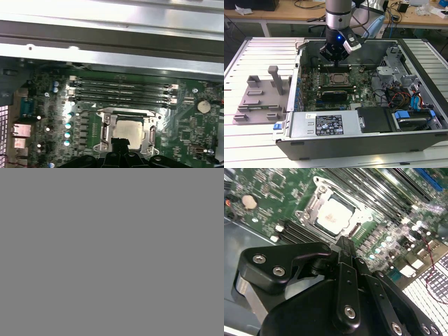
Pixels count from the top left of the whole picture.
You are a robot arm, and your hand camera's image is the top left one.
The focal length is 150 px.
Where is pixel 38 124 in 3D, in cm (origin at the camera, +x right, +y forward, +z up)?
(-11.4, 22.5, -6.2)

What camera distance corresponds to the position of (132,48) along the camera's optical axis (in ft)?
0.27

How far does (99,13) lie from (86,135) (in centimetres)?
20.5

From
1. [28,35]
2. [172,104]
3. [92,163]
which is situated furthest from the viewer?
[172,104]

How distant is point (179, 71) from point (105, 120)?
165 mm

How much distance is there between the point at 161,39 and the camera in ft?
0.27

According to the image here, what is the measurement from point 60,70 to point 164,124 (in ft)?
0.60

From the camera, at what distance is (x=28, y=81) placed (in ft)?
0.73

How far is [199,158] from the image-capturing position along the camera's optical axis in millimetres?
232

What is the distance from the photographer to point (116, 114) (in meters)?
0.23

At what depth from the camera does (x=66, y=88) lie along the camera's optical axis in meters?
0.23

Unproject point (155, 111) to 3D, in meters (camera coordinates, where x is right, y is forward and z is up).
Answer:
(0.068, 0.233, -0.043)

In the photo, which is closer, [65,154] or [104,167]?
[104,167]

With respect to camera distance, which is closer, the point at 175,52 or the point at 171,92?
the point at 175,52

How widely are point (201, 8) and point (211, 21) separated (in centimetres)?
2.8

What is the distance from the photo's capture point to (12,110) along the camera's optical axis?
19.9cm

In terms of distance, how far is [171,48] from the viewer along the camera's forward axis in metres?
0.08
